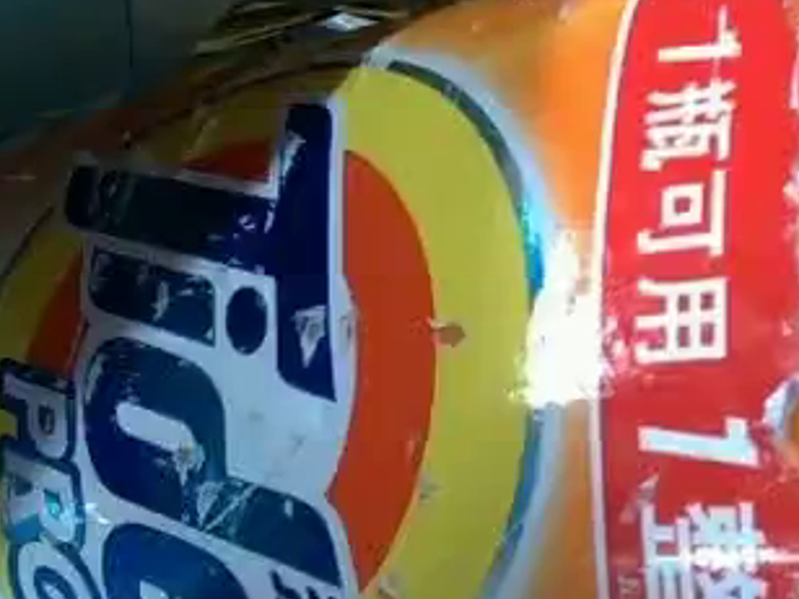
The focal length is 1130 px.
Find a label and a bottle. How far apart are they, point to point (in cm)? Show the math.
Label: pixel (709, 512), depth: about 7.6 cm
Bottle: pixel (748, 423), depth: about 7.4 cm
Difference across the image: about 0.6 cm
Depth difference = 7.6 - 7.4 = 0.2 cm
Total distance = sqrt(difference across the image^2 + depth difference^2) = sqrt(0.6^2 + 0.2^2) = 0.6 cm
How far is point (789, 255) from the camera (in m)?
0.074
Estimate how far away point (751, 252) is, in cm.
7.5
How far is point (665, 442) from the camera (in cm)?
7.7
